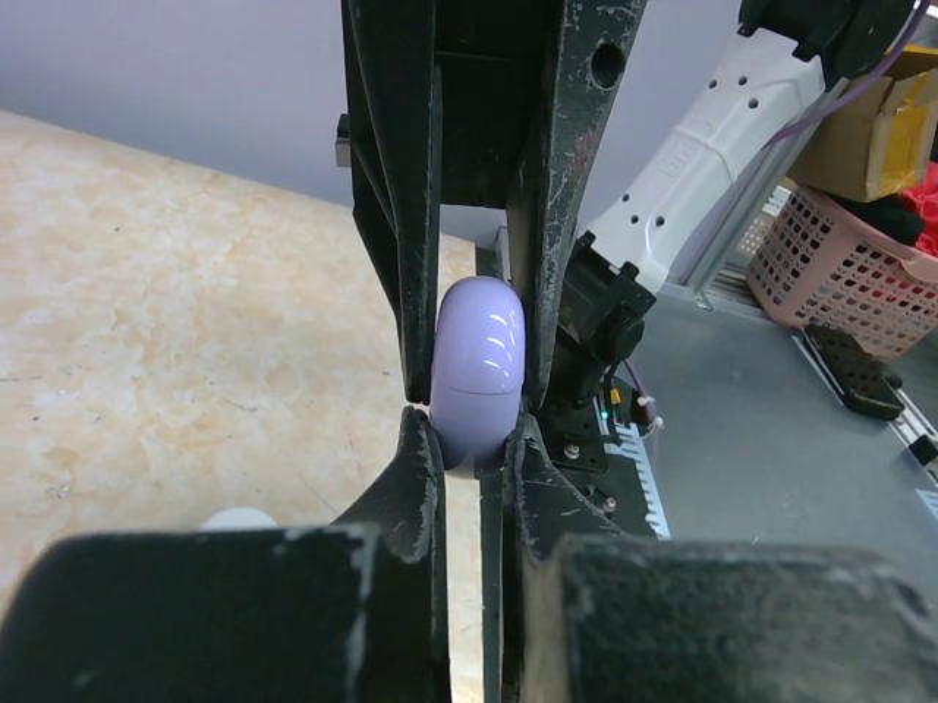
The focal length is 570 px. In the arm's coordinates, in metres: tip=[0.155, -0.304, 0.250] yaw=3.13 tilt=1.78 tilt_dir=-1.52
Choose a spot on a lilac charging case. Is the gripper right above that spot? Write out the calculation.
Lilac charging case: pixel (477, 384)
Spot straight below the gripper: (480, 426)
Error right in the picture: about -0.008 m
Error up in the picture: about -0.017 m (measured in the arm's xy plane; from this camera angle, the point appears above the landing spot)
Picture right, in the arm's axes = (cos(yaw), sin(yaw)) = (cos(3.13), sin(3.13)) = (-1.000, 0.012)
Picture up, in the arm's axes = (-sin(yaw), cos(yaw)) = (-0.012, -1.000)
Move = error right * picture right + error up * picture up = -0.008 * (-1.000, 0.012) + (-0.017) * (-0.012, -1.000) = (0.008, 0.017) m
Target = tip + move = (0.155, -0.304) + (0.008, 0.017) = (0.163, -0.287) m
Length of the move = sqrt(0.008^2 + 0.017^2) = 0.019 m
Lined up (within 0.02 m)? 0.019 < 0.02, so yes
